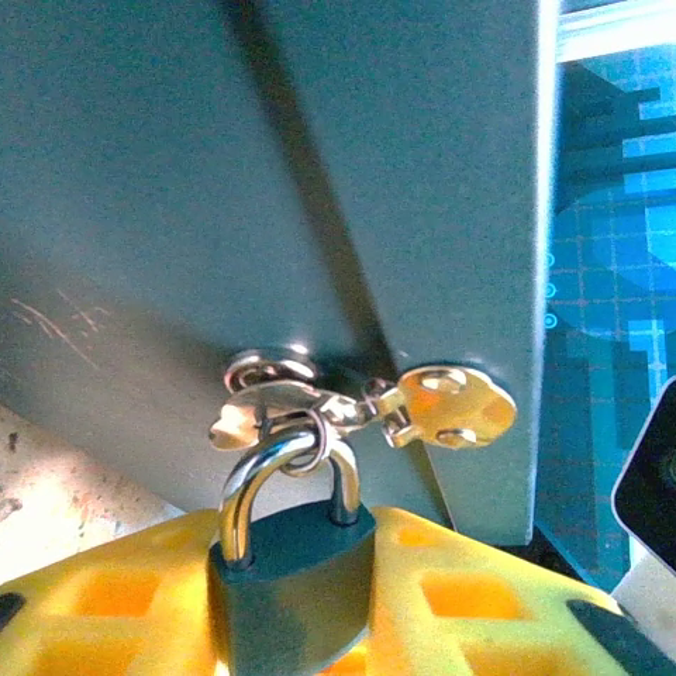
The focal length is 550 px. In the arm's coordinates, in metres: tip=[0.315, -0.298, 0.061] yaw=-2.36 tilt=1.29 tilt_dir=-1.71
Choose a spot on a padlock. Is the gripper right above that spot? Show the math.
Padlock: at (292, 556)
Going straight down, the gripper lands at: (59, 517)
Error right in the picture ≈ -0.017 m, after correcting for the viewing angle (in raw pixels, the point is right of the landing spot)
Error up in the picture ≈ 0.001 m
Picture right, in the arm's axes = (cos(yaw), sin(yaw)) = (cos(-2.36), sin(-2.36)) = (-0.710, -0.704)
Picture up, in the arm's axes = (-sin(yaw), cos(yaw)) = (0.704, -0.710)
Move = error right × picture right + error up × picture up = -0.017 × (-0.710, -0.704) + 0.001 × (0.704, -0.710) = (0.013, 0.011) m
New position = tip + move = (0.315, -0.298) + (0.013, 0.011) = (0.328, -0.287) m
Distance to move = √(0.013² + 0.011²) = 0.017 m
Lined up (within 0.02 m)? 0.017 < 0.02, so yes
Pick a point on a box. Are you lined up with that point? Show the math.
Box: at (116, 169)
Going straight down, the gripper lands at: (59, 517)
Error right in the picture ≈ -0.053 m, after correcting for the viewing angle (in raw pixels, the point is right of the landing spot)
Error up in the picture ≈ 0.043 m
Picture right, in the arm's axes = (cos(yaw), sin(yaw)) = (cos(-2.36), sin(-2.36)) = (-0.710, -0.704)
Picture up, in the arm's axes = (-sin(yaw), cos(yaw)) = (0.704, -0.710)
Move = error right × picture right + error up × picture up = -0.053 × (-0.710, -0.704) + 0.043 × (0.704, -0.710) = (0.068, 0.007) m
New position = tip + move = (0.315, -0.298) + (0.068, 0.007) = (0.383, -0.291) m
Distance to move = √(0.068² + 0.007²) = 0.068 m
Lined up (within 0.02 m)? 0.068 ≥ 0.02, so no
